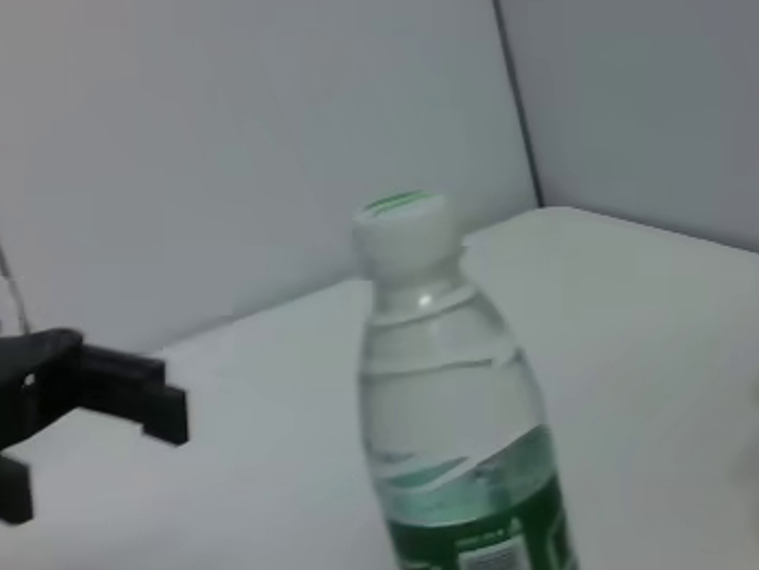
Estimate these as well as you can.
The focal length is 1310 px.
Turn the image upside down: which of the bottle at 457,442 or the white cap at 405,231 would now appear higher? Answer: the bottle
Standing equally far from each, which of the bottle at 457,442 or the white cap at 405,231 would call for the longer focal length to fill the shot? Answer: the white cap
